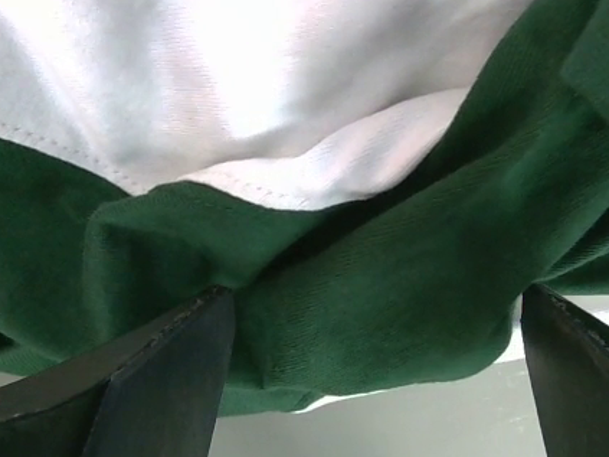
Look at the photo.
estimated 3D distance, the surface at (431, 348) to the surface at (497, 427) = 11.8 cm
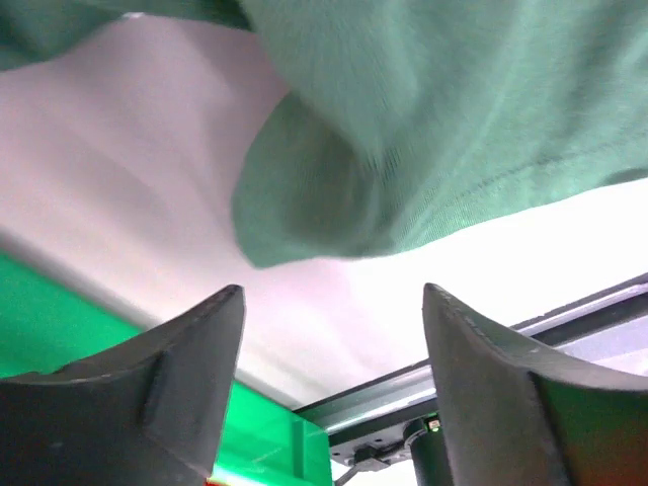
estimated 3D distance, the surface at (274, 72) to the surface at (274, 111) = 1.3 cm
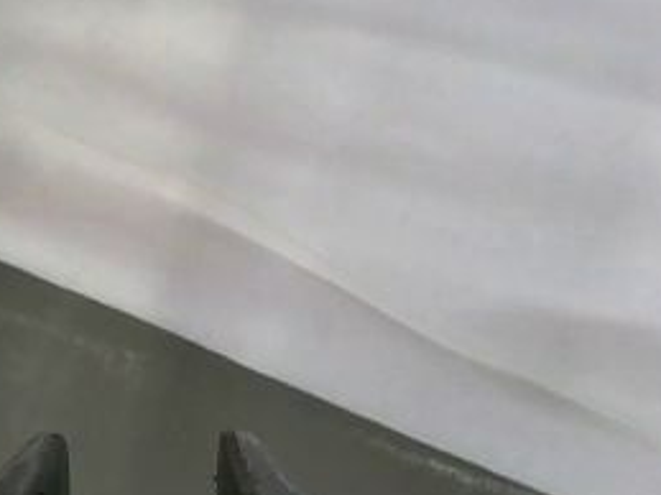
estimated 3D distance, the surface at (118, 95) to the surface at (555, 427) = 11.2 cm
